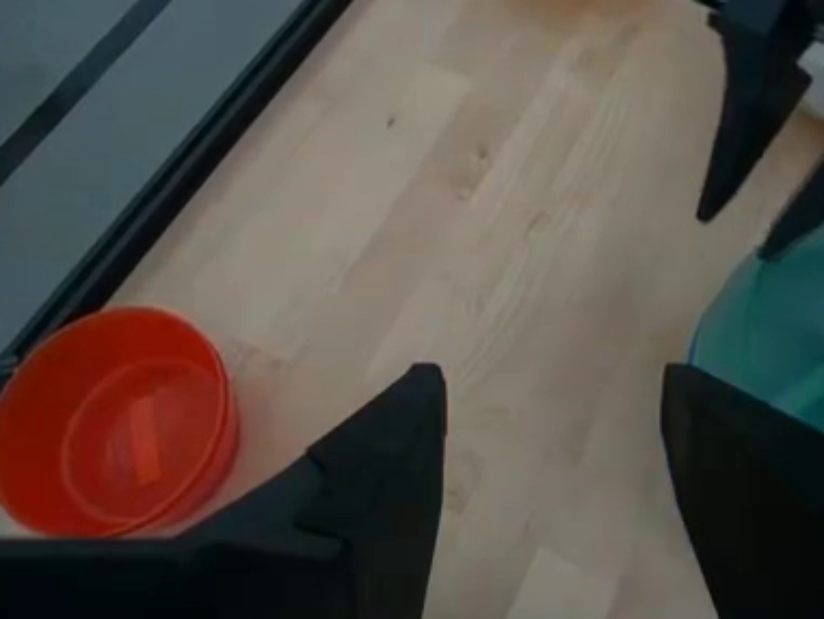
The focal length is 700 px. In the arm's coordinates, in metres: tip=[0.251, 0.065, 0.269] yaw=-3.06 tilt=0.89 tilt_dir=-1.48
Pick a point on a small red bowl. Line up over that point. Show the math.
Small red bowl: pixel (115, 414)
Going straight down, the gripper lands at: (531, 601)
Gap right in the image ~ -0.233 m
Gap up in the image ~ 0.096 m
Image right, in the arm's axes = (cos(yaw), sin(yaw)) = (cos(-3.06), sin(-3.06)) = (-0.997, -0.082)
Image up, in the arm's axes = (-sin(yaw), cos(yaw)) = (0.082, -0.997)
Move = gap right * image right + gap up * image up = -0.233 * (-0.997, -0.082) + 0.096 * (0.082, -0.997) = (0.240, -0.077) m
New position = tip + move = (0.251, 0.065) + (0.240, -0.077) = (0.491, -0.012) m
Distance to move = sqrt(0.240**2 + (-0.077)**2) = 0.252 m
Already lined up (within 0.02 m)? 0.252 >= 0.02, so no
